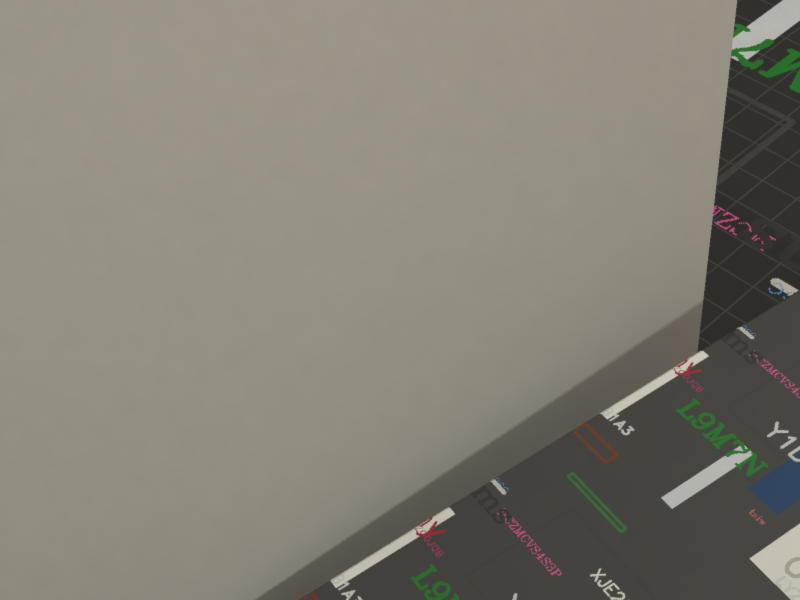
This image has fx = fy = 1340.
**Question:** How far is pixel (305, 362) from where the picture was taken in millimeters? Answer in a sentence.
**Answer:** Pixel (305, 362) sits about 264 millimetres away.

**Question:** the depth at pixel (326, 402) in millimeters? Tell me briefly.
**Answer:** Close to 276 millimetres.

**Question:** Give me the range from the camera to pixel (387, 458). (Unit: millimeters) Tell me briefly.
**Answer:** Roughly 303 millimetres from the viewpoint.

**Question:** distance from camera to pixel (798, 486) in millimeters? Tell me briefly.
**Answer:** Maybe 298 millimetres.

**Question:** Find the depth of pixel (61, 591). (Unit: millimeters) Tell me briefly.
**Answer:** Roughly 255 millimetres.

